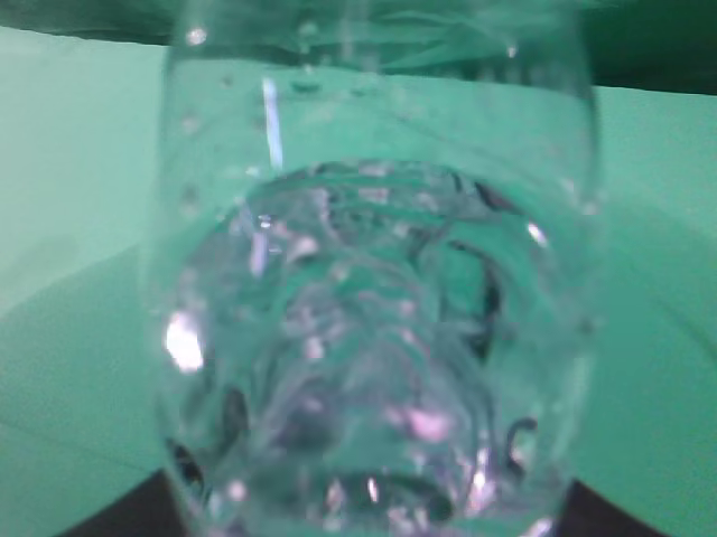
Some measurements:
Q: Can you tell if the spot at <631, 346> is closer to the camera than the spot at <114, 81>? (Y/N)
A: Y
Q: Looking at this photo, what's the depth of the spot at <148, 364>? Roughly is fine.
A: 211 millimeters
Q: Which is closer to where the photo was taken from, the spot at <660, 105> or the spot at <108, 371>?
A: the spot at <108, 371>
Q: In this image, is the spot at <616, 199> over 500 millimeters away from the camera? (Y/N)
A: N
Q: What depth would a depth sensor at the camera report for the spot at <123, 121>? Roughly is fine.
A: 383 millimeters
